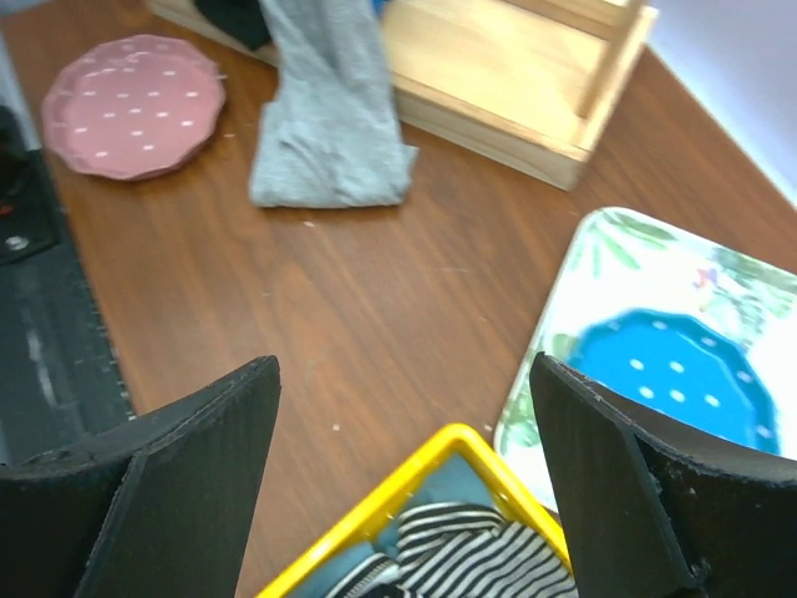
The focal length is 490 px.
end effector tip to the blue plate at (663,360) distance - 38.9 cm
